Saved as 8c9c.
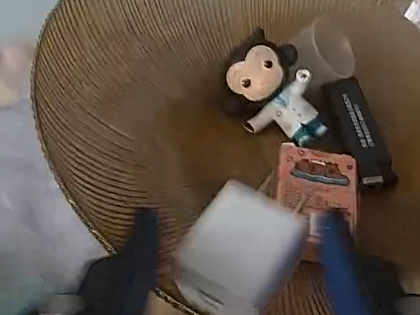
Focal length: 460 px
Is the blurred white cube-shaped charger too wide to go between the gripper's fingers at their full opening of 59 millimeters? No.
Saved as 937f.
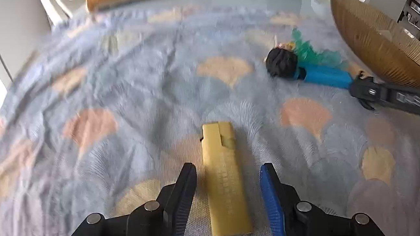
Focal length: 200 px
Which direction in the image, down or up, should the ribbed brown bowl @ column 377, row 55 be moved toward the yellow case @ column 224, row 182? Down.
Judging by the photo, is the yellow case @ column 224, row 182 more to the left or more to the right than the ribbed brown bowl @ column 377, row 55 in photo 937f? Left.
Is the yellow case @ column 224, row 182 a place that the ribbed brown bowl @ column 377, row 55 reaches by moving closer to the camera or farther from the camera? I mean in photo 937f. Closer.
